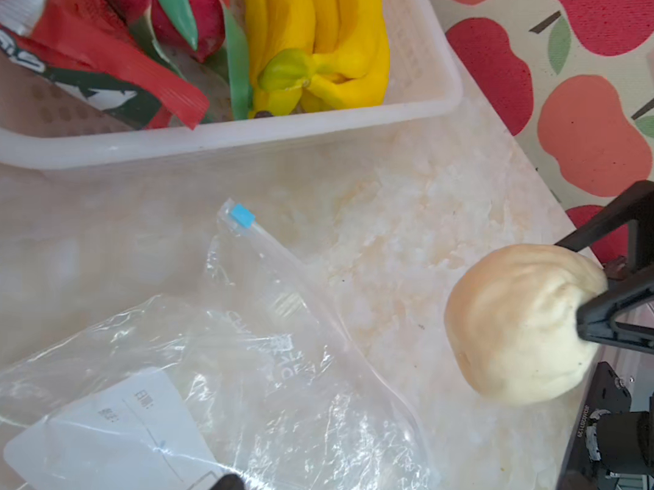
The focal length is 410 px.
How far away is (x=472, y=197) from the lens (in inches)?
19.17

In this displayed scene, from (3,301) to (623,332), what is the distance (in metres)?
0.335

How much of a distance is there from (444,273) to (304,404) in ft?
0.649

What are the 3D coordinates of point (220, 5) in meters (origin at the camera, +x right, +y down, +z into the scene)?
(-0.072, -0.160, 0.318)

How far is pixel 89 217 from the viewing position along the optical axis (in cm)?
30.7

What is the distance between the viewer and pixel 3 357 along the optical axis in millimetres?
264

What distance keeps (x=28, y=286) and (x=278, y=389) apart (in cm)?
16.3

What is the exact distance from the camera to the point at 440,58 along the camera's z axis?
0.373 m

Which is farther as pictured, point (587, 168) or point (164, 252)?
point (587, 168)

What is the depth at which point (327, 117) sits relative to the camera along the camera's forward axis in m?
0.282

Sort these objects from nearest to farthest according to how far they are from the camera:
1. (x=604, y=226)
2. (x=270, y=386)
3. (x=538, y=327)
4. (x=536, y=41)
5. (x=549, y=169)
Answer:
(x=538, y=327) → (x=604, y=226) → (x=270, y=386) → (x=536, y=41) → (x=549, y=169)

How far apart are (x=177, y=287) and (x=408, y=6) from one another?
310 mm

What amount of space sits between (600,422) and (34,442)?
0.514 m

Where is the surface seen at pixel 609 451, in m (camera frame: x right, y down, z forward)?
(0.319, 0.220, 0.404)

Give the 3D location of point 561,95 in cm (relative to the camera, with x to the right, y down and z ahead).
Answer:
(34.7, -20.8, 55.9)

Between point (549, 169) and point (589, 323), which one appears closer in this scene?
point (589, 323)

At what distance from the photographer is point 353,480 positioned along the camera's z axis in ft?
1.034

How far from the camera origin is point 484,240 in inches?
18.56

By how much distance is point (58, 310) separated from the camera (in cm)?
28.2

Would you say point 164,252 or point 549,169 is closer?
point 164,252

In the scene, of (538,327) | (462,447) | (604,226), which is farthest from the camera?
(462,447)

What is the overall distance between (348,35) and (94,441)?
0.314 m

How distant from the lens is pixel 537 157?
629 millimetres
